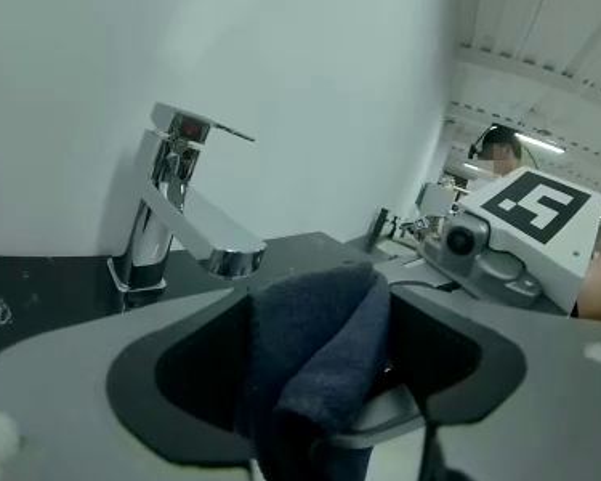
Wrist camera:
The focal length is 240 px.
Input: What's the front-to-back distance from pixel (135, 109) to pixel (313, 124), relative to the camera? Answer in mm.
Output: Approximately 253 millimetres
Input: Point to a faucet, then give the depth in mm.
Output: (175, 209), 154 millimetres
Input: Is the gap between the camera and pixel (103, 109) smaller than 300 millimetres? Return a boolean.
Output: True
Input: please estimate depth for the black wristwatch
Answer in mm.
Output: No black wristwatch in this image
